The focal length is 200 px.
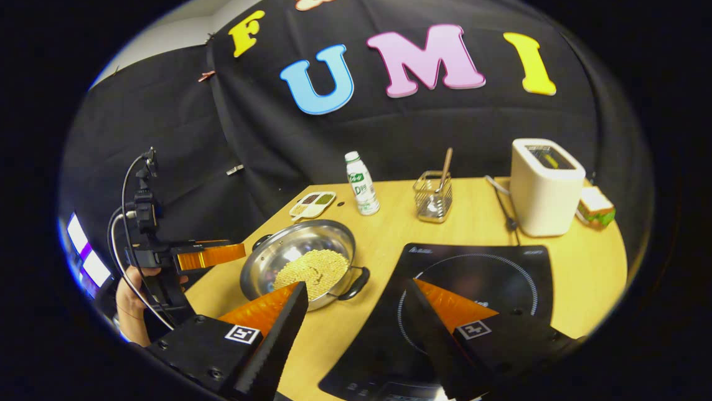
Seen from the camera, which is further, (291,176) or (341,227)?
(291,176)

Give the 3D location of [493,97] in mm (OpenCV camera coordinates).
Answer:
(490, -410, 491)

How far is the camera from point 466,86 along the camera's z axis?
51.3 centimetres

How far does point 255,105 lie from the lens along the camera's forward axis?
771mm

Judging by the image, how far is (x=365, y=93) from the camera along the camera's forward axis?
0.662 metres

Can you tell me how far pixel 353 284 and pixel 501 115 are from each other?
764 mm

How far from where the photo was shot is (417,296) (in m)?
0.116

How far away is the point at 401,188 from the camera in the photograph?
0.701 m

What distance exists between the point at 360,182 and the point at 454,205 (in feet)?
0.908

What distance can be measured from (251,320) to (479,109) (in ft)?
2.676

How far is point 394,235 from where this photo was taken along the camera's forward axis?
478mm

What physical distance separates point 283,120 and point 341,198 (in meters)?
0.499

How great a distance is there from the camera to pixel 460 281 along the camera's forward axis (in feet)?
0.828

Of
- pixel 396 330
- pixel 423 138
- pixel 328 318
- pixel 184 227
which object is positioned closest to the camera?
pixel 396 330

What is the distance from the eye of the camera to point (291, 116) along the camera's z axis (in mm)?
800

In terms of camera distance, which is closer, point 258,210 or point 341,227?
point 341,227

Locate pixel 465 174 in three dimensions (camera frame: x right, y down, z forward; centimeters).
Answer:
(44.8, -11.7, 72.1)

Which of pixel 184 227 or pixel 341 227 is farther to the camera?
pixel 184 227

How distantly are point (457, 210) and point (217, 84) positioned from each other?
123.8 cm

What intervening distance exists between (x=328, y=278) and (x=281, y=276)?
0.129 metres

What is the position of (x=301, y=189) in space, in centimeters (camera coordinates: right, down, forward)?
(-28.4, -6.4, 101.1)

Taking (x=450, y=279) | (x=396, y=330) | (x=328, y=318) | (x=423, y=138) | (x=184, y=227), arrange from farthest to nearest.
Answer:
(x=184, y=227) → (x=423, y=138) → (x=328, y=318) → (x=450, y=279) → (x=396, y=330)

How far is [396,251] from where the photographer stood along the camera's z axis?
425 millimetres
